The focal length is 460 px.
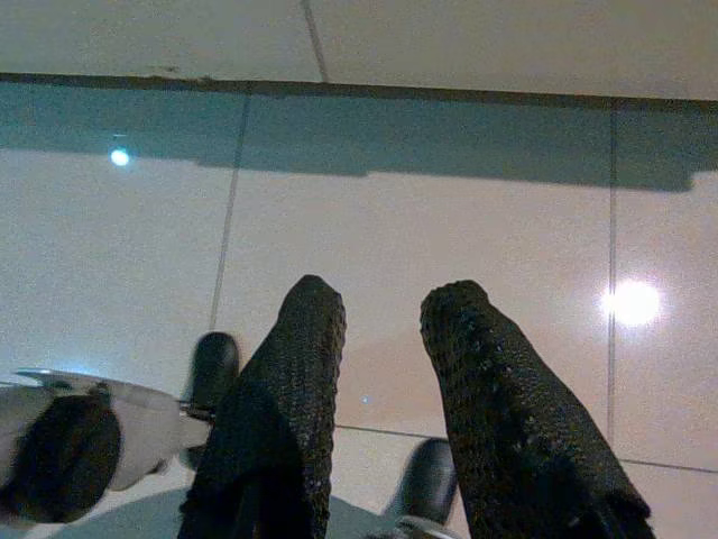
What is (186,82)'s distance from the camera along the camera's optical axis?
74.3cm

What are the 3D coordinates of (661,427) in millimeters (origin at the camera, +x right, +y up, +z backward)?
(391, -207, -569)

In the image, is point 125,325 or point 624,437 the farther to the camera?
point 125,325

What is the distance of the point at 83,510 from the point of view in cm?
29.2

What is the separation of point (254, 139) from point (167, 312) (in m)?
0.300

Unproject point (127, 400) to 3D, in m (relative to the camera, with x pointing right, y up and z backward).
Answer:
(-0.187, -0.110, -0.362)

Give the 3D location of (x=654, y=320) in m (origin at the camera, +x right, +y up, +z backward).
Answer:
(0.400, -0.074, -0.595)

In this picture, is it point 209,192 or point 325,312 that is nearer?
point 325,312

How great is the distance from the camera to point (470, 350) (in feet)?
0.247

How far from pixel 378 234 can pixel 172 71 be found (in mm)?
395

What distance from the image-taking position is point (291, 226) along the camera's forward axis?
676 mm

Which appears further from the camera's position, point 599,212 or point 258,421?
point 599,212

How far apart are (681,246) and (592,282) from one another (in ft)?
0.428

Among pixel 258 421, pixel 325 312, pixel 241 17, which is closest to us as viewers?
pixel 258 421

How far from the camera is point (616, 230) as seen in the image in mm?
623

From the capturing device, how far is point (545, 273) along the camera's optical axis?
0.623 metres

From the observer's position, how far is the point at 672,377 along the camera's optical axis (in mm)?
578

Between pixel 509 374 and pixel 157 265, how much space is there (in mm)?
710

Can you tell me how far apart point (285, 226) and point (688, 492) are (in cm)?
63.5

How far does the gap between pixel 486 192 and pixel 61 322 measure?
679mm

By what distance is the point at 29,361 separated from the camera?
0.683 meters

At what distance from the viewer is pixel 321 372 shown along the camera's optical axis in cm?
6.8

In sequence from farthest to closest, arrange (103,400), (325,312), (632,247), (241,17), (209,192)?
(209,192) > (632,247) > (241,17) > (103,400) > (325,312)
